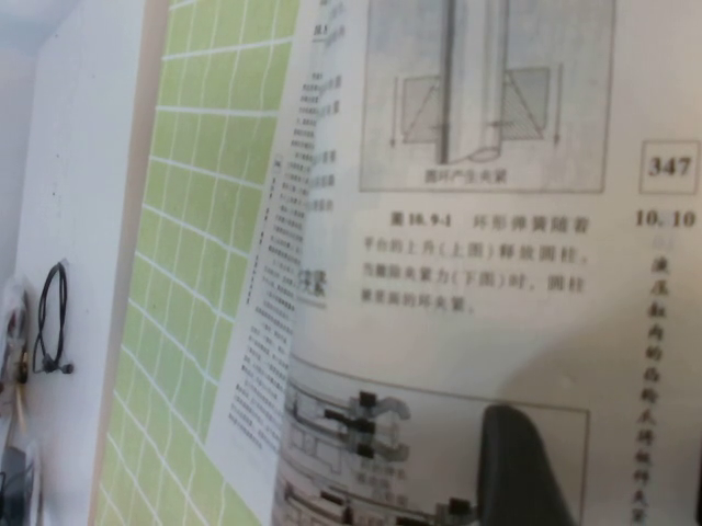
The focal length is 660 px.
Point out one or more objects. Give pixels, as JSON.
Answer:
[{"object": "looped cable", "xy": [49, 319]}]

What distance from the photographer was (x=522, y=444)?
0.098 metres

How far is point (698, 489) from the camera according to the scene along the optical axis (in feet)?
0.388

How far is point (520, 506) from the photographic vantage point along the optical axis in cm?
8.2

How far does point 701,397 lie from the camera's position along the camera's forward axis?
119mm

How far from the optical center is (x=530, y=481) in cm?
8.8
